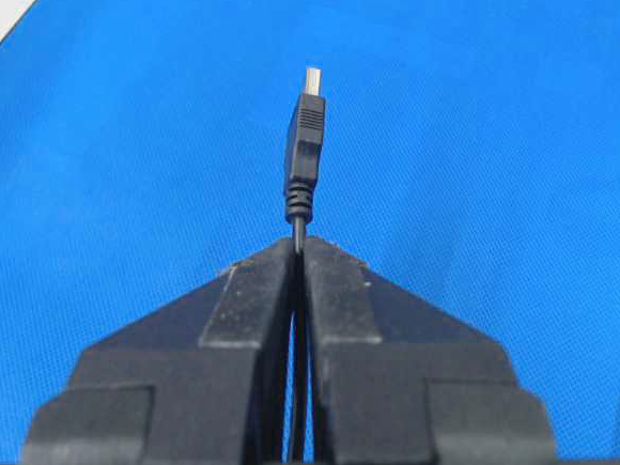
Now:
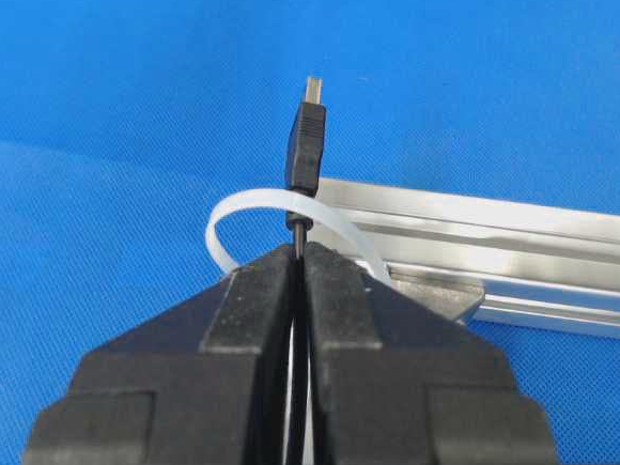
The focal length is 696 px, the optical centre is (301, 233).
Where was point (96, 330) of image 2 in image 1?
[548, 123]
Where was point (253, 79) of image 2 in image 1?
out of view
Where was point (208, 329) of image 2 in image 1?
on the gripper
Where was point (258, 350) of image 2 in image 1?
on the gripper
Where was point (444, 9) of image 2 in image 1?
out of view
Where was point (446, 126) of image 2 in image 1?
out of view
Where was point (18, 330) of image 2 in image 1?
[486, 113]
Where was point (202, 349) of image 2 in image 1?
on the gripper
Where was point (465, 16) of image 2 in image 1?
out of view
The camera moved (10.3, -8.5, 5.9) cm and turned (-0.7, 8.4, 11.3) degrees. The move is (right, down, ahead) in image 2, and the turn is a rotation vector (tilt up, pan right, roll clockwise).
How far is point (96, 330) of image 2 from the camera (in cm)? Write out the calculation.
Match in image 1: (548, 123)
Lens distortion: small
With the camera's turn undone = (548, 123) rotated by (0.7, -8.4, -11.3) degrees = (413, 84)
Shift in x = 413 − 96 = 317 px
Pixels from centre = 413 − 301 = 112 px
Depth = (focal length × move right − pixels from centre × move ahead) / shift = (696 × 10.3 − 112 × 5.9) / 317 = (7168.8 − 660.8) / 317 = 6508 / 317 = 20.5 cm
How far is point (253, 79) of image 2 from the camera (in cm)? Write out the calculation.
Match in image 1: out of view, so can't triangulate
Depth ≈ 24.8 cm
